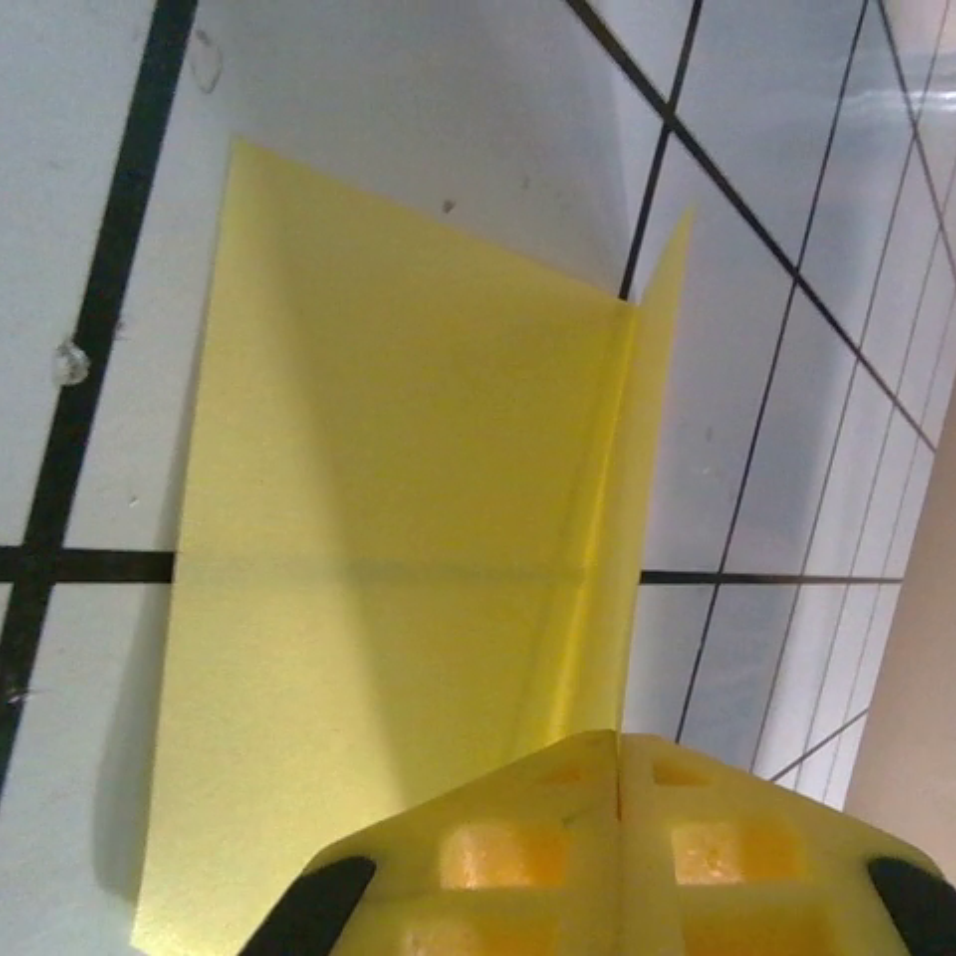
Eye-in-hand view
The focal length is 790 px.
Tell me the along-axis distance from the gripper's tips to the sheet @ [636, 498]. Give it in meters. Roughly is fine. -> 0.08 m more.
